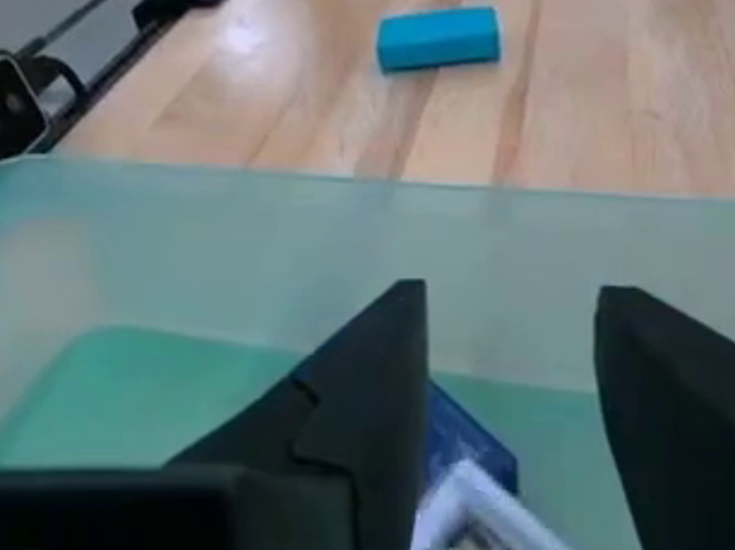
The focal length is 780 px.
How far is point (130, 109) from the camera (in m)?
0.404
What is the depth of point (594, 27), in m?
0.413
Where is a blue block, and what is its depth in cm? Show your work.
Pixel: (426, 39)
Edge pixels: (379, 43), (498, 32)
Size in the image = sqrt((498 - 379)^2 + (43 - 32)^2) = 120 px
Actual size: about 6.1 cm
Depth = focal length * actual size / size in the image = 780 * 6.1 / 120 = 39.6 cm
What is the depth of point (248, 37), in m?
0.459
